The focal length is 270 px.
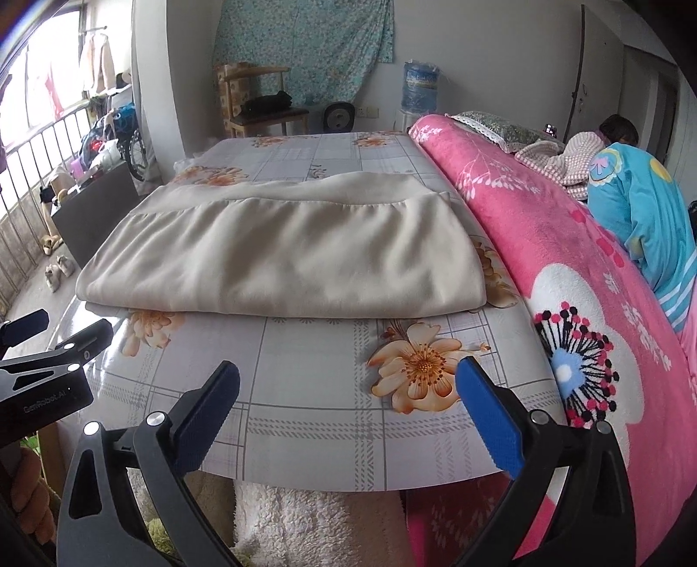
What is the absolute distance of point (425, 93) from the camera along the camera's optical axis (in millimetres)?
1431

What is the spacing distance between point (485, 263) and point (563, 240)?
155mm

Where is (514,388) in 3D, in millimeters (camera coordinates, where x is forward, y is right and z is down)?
(169, 132, 78)

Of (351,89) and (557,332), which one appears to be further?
(351,89)

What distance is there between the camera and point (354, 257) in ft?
0.847

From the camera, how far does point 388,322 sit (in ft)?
0.782

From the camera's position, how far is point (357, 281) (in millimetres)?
243

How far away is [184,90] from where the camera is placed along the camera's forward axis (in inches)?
46.22

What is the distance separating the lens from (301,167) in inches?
19.25

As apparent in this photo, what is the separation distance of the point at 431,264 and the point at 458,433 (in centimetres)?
15.6

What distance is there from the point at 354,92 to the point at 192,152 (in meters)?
1.245

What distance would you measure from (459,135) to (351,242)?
1.798 feet

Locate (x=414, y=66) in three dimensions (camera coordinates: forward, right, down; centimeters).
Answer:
(129.2, 46.8, -148.5)

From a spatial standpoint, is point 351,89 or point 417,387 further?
point 351,89

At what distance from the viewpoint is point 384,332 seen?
9.13 inches

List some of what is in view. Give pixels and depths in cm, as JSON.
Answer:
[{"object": "pink flowered blanket", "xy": [566, 261], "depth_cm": 24.4}]

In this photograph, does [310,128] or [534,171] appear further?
[310,128]

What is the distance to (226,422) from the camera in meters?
0.171
